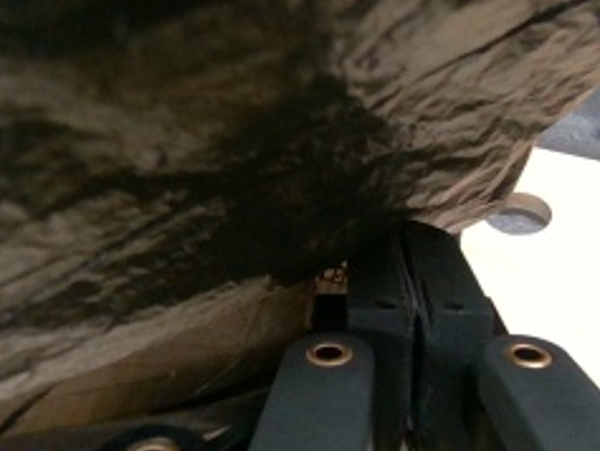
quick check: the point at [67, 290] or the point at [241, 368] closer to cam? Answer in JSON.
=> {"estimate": "point at [67, 290]"}
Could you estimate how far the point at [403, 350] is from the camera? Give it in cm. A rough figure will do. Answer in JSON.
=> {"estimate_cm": 8}
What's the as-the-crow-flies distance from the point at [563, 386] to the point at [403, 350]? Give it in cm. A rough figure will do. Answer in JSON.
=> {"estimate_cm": 2}
